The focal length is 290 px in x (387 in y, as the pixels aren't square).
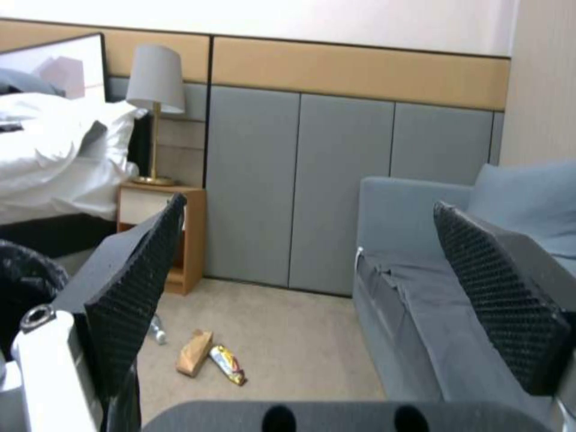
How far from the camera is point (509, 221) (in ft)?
3.41

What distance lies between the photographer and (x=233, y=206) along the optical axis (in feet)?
5.79

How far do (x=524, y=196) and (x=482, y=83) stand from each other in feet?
2.85

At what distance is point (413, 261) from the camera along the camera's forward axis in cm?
118.9

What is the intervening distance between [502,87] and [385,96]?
25.76 inches

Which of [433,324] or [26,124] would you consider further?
[26,124]

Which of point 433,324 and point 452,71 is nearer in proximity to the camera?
point 433,324

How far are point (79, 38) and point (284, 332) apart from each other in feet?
5.69

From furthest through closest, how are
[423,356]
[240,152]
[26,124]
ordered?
[240,152] → [26,124] → [423,356]

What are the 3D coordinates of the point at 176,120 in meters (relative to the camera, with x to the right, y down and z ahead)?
(-0.667, -0.434, 1.745)

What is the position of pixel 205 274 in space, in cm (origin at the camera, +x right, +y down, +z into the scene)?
(-51.0, 26.5, 181.5)

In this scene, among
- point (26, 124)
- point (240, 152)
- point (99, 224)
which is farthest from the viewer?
point (240, 152)

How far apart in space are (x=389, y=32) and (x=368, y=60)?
0.560ft

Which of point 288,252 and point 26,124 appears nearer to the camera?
point 26,124

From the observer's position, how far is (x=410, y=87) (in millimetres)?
1660

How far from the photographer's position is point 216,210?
1773 mm

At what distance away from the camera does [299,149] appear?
1715mm

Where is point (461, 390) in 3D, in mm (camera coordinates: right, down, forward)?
(287, 215, 482)

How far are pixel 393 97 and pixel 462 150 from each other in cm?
46.2

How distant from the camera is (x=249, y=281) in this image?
1.80m

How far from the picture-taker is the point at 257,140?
1728mm

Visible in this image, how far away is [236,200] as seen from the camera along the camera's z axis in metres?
1.76

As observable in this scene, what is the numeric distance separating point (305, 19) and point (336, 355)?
1380mm
